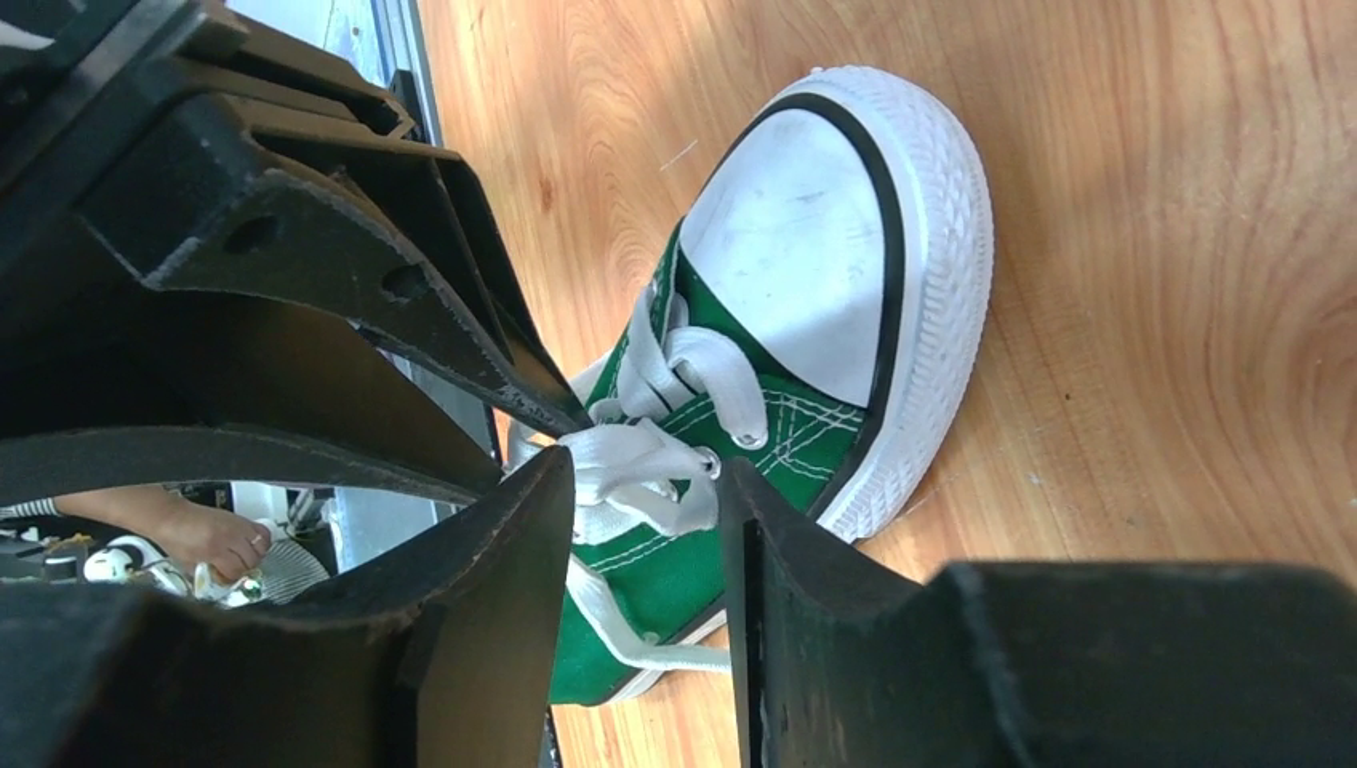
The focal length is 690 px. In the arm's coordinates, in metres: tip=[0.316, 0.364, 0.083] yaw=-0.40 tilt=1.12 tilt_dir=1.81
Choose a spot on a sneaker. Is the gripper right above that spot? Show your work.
Sneaker: pixel (789, 364)
Spot straight below the gripper: (845, 432)
Error right in the image ~ 0.016 m (measured in the arm's xy plane; from this camera angle, the point appears left of the landing spot)
Error up in the image ~ 0.021 m
Image right, in the arm's axes = (cos(yaw), sin(yaw)) = (cos(-0.40), sin(-0.40)) = (0.921, -0.389)
Image up, in the arm's axes = (-sin(yaw), cos(yaw)) = (0.389, 0.921)
Move = error right * image right + error up * image up = 0.016 * (0.921, -0.389) + 0.021 * (0.389, 0.921) = (0.023, 0.013) m
New position = tip + move = (0.316, 0.364) + (0.023, 0.013) = (0.339, 0.377) m
Length of the move = sqrt(0.023**2 + 0.013**2) = 0.026 m
Lined up (within 0.02 m)? 0.026 >= 0.02, so no
